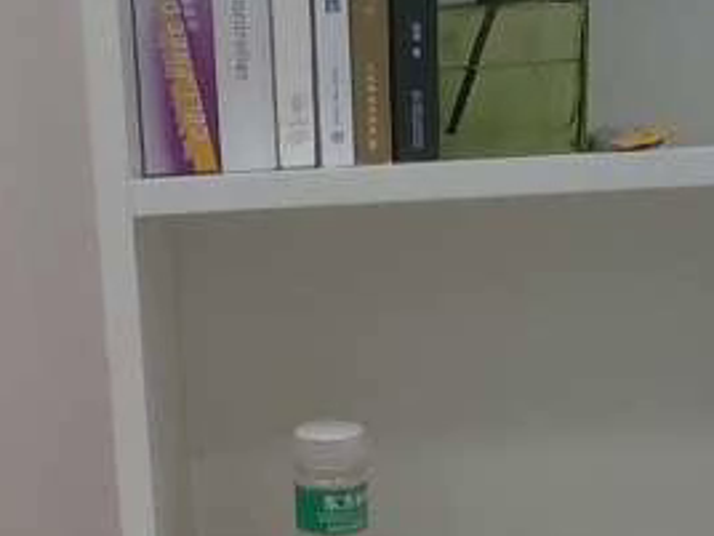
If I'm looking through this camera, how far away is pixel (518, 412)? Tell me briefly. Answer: Its depth is about 797 millimeters.
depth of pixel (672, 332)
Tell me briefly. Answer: I'd say 801 millimeters.
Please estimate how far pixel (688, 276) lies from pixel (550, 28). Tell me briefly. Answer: It comes to 244 millimeters.
